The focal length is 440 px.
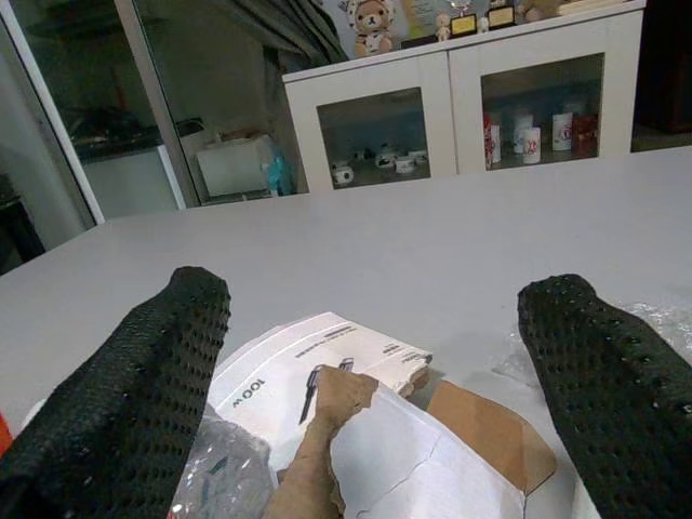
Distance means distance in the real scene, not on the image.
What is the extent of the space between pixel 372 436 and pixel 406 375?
6.0cm

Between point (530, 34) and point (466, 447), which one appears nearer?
point (466, 447)

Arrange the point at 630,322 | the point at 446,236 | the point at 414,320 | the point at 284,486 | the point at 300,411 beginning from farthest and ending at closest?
the point at 446,236
the point at 414,320
the point at 300,411
the point at 284,486
the point at 630,322

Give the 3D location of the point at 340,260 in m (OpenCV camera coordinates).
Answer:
(-0.005, 0.006, 0.430)

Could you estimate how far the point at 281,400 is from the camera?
0.733 feet

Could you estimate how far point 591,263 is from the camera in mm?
331

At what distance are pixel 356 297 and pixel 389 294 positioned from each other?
2.7cm

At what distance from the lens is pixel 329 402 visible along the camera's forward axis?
0.180 m

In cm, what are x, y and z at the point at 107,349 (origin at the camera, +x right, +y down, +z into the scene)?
(-3.6, 1.4, 6.6)

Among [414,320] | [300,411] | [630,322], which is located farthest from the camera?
[414,320]

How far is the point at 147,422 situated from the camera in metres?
0.064

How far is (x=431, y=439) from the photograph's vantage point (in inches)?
7.07

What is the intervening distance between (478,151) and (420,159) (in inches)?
5.25

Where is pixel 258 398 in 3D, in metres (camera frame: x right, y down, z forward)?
(-0.045, 0.075, 0.228)

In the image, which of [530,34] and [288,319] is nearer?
[288,319]

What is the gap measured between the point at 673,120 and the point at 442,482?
1.030 metres

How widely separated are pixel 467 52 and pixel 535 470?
88.0 cm

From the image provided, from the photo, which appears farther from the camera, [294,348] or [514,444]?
[294,348]

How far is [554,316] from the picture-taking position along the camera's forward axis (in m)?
0.088

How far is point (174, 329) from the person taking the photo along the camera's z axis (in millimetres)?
73

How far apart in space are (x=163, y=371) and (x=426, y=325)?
0.248 metres

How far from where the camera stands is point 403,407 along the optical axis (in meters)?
0.187

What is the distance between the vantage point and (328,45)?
1.189 metres
